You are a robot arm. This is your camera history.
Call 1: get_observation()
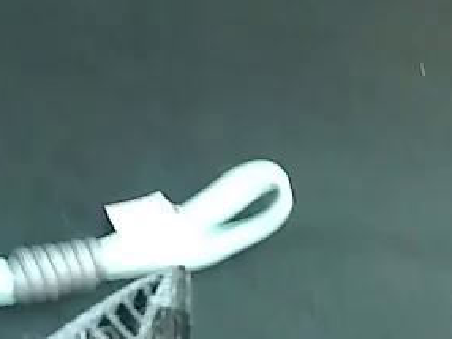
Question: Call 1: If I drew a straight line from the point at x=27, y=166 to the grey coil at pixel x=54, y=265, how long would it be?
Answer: ~4.9 cm

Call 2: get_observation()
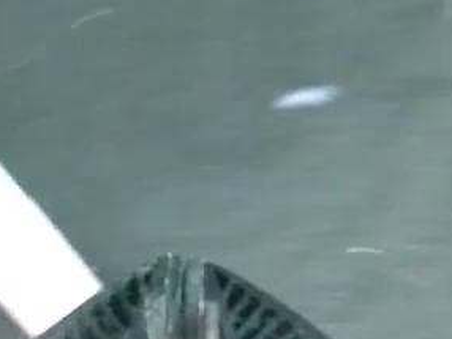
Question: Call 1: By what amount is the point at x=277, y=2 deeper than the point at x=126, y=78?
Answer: ~6.4 cm

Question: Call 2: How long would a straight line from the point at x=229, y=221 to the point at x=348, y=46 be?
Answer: ~4.3 cm

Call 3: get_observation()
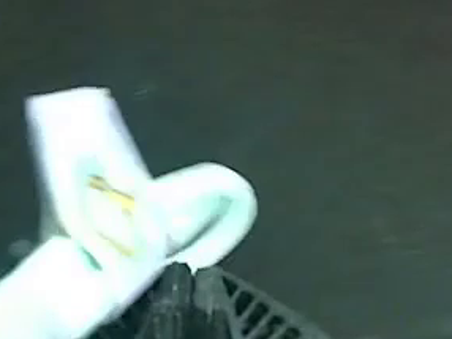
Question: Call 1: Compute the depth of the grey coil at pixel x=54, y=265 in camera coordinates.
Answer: ~28.4 cm

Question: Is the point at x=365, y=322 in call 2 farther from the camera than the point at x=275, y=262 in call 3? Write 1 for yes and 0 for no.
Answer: 0

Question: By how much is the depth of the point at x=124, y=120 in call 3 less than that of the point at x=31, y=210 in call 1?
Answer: 8.7 cm

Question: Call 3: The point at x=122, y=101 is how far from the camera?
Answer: ~21.2 cm

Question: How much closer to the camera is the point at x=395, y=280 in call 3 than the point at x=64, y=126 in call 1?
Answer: 13.4 cm

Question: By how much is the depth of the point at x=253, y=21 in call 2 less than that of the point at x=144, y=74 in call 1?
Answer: 21.5 cm

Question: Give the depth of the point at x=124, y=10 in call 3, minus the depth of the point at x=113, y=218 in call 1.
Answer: -8.8 cm

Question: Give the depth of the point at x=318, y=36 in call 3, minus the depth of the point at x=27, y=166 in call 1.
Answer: -9.3 cm

